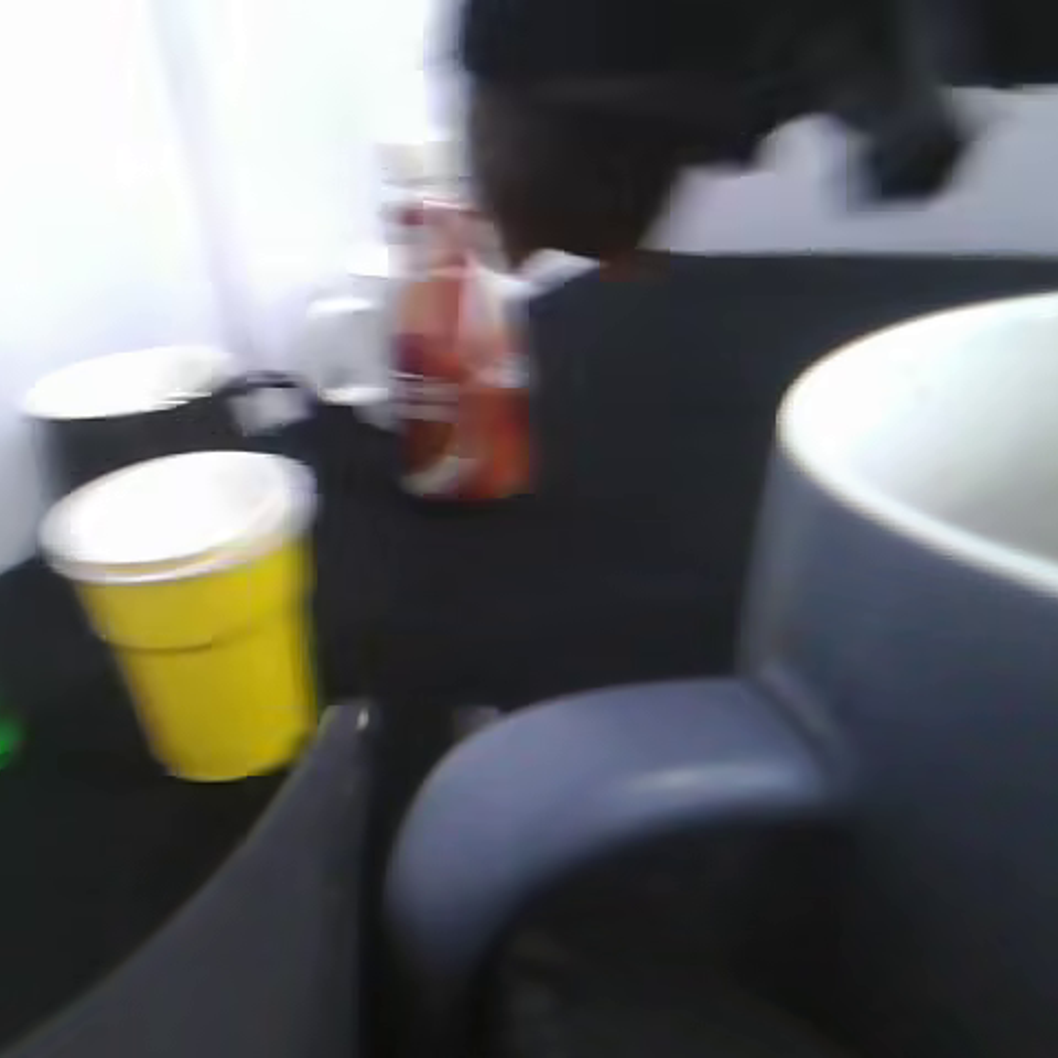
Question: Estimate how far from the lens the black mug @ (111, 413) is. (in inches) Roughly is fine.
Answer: 16 inches

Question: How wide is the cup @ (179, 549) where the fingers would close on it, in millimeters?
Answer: 64 millimeters

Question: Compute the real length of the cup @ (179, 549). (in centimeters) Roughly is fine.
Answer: 10 centimeters

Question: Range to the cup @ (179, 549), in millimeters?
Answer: 298 millimeters

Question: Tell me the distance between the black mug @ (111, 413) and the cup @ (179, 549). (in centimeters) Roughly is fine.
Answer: 13 centimeters

